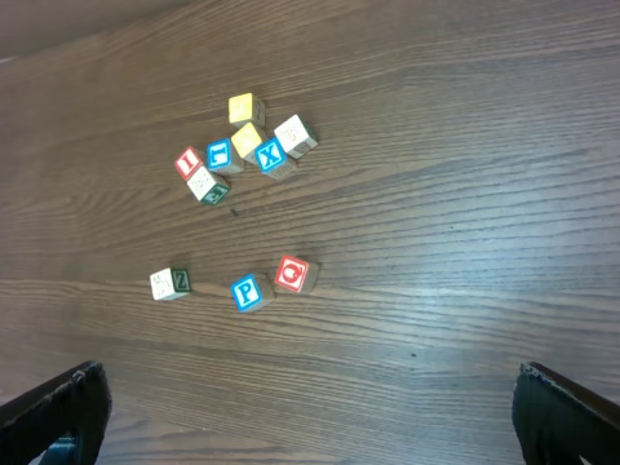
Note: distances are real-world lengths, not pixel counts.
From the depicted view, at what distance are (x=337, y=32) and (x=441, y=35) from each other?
11.2cm

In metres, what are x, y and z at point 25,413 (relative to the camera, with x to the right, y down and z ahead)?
(-0.047, 0.030, 0.068)

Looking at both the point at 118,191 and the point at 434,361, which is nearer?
the point at 434,361

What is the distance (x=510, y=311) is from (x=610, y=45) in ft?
0.785

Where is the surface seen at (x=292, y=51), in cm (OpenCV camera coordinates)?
(-2.0, -20.8, 47.8)

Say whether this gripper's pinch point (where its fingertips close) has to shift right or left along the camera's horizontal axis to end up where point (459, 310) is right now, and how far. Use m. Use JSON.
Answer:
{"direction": "right", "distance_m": 0.133}

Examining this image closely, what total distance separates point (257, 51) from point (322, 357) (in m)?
0.359

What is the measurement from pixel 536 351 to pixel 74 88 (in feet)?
2.276

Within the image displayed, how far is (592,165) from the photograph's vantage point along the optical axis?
344 millimetres

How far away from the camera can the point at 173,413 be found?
483 mm

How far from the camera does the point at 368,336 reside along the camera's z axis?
1.320 ft

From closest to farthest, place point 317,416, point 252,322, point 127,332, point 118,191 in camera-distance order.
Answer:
point 317,416 → point 252,322 → point 127,332 → point 118,191

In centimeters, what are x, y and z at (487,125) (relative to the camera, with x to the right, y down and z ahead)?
(16.2, -9.8, 38.2)

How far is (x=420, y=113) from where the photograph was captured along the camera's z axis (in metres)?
0.408

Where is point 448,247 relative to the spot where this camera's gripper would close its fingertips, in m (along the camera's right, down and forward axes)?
(0.127, -0.021, 0.287)

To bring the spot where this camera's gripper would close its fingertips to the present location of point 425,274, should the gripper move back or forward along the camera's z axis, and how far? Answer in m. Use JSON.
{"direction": "forward", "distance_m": 0.293}

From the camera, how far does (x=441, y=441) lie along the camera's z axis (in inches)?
14.38

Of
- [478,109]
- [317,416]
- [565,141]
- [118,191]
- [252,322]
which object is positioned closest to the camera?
[565,141]

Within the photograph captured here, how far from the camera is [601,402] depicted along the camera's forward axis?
0.072 meters

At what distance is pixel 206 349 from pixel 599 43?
48.4 cm

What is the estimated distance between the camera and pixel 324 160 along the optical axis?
44.4 centimetres

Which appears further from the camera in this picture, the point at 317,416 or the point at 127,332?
the point at 127,332

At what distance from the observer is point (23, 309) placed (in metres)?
0.614

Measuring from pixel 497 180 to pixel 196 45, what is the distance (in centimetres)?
40.6

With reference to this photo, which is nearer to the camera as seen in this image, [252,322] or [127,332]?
[252,322]

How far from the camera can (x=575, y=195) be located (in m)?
0.346

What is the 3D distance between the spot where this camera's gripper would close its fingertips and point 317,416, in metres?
0.351
